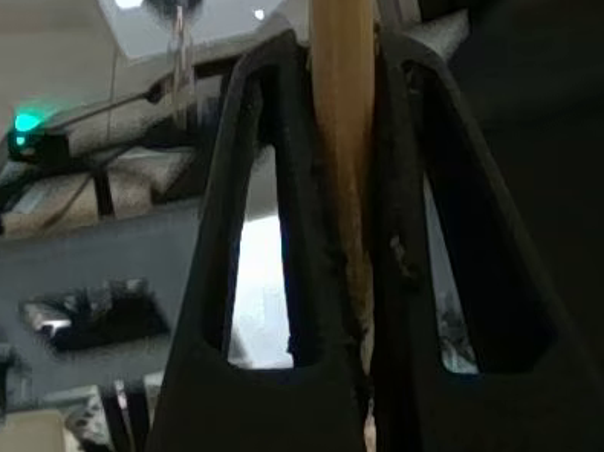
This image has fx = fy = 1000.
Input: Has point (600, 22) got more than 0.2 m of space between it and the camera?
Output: yes
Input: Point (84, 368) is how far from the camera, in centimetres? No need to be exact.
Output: 40 cm
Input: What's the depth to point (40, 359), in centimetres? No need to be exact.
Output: 40 cm
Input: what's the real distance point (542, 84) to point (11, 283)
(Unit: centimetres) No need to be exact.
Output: 20 cm
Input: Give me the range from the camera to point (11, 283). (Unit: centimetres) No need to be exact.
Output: 37 cm
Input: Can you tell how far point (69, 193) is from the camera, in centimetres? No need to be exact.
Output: 36 cm
